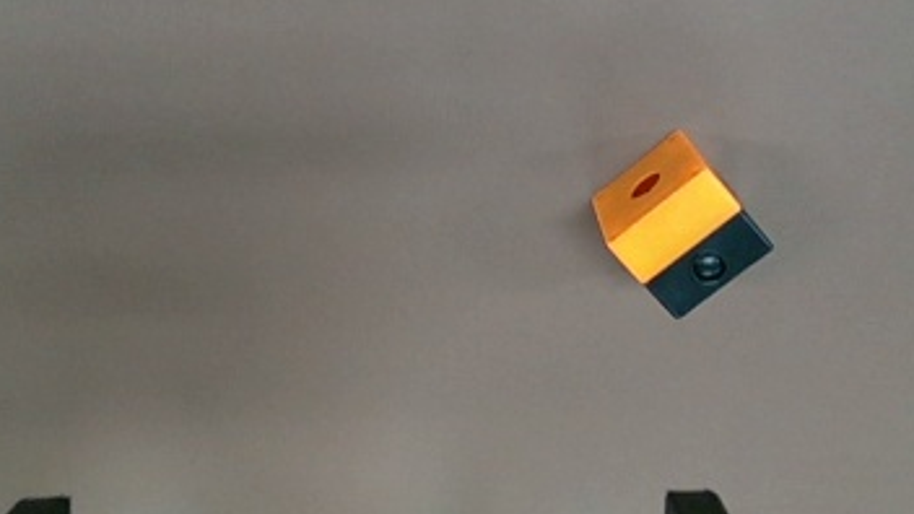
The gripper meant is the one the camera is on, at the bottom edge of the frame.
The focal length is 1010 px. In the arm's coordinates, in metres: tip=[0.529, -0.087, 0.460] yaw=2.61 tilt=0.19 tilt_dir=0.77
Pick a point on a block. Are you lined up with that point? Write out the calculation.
Block: pixel (681, 232)
Where the gripper would land: (448, 17)
Offset right in the picture ≈ 0.130 m
Offset up in the picture ≈ -0.109 m
Picture right, in the arm's axes = (cos(yaw), sin(yaw)) = (cos(2.61), sin(2.61)) = (-0.862, 0.507)
Picture up, in the arm's axes = (-sin(yaw), cos(yaw)) = (-0.507, -0.862)
Move = offset right * picture right + offset up * picture up = 0.130 * (-0.862, 0.507) + (-0.109) * (-0.507, -0.862) = (-0.057, 0.160) m
New position = tip + move = (0.529, -0.087) + (-0.057, 0.160) = (0.472, 0.073) m
Distance to move = sqrt((-0.057)^2 + 0.160^2) = 0.170 m
Lined up (within 0.02 m)? 0.170 >= 0.02, so no
